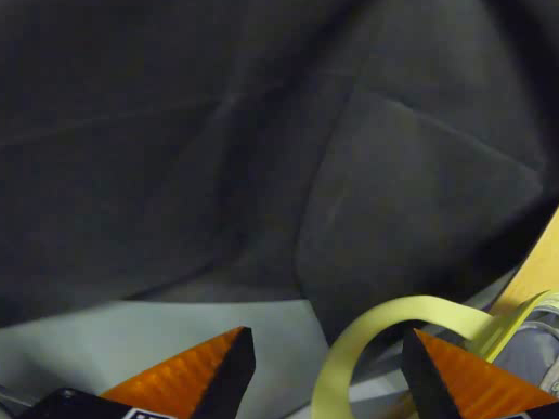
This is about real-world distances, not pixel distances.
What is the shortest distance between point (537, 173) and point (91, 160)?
0.698 meters

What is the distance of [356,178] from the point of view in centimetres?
60.5

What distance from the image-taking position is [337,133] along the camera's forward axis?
56.2 cm

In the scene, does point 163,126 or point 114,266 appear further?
point 114,266

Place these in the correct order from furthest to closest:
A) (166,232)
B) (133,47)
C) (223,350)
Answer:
(166,232) → (133,47) → (223,350)

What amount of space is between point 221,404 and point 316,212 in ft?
1.921

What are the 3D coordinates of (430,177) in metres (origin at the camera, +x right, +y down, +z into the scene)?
(0.265, -0.064, 0.567)

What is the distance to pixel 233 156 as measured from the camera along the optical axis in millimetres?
539

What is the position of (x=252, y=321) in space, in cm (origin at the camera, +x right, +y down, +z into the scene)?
(-7.3, 31.1, 81.5)

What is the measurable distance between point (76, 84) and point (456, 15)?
1.766 feet

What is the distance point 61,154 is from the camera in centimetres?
40.9

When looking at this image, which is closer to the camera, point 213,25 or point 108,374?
point 213,25

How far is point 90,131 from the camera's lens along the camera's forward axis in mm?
406

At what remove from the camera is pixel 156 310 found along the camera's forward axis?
0.749 m

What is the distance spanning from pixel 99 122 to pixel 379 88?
420 mm

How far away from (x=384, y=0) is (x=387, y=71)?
13.2 cm

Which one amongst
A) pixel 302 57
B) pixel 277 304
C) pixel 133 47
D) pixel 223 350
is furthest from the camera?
pixel 277 304

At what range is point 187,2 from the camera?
326 millimetres

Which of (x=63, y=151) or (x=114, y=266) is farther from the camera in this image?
(x=114, y=266)

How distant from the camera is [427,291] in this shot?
70.5 centimetres

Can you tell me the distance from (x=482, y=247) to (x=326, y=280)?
1.176 ft

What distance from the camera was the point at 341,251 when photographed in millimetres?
712

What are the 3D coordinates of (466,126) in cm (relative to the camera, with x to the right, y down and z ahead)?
(30.2, -15.5, 49.1)
